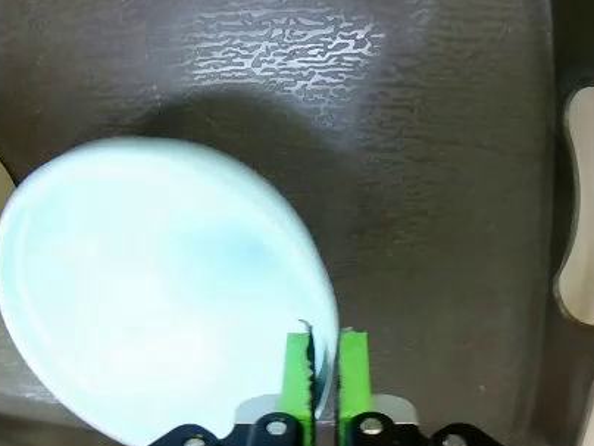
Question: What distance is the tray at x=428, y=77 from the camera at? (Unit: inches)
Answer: 6.4 inches

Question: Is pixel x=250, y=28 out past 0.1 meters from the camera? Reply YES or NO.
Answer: YES

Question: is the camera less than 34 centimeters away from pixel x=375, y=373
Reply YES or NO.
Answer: YES

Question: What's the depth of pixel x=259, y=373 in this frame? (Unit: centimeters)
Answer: 16.6 centimeters

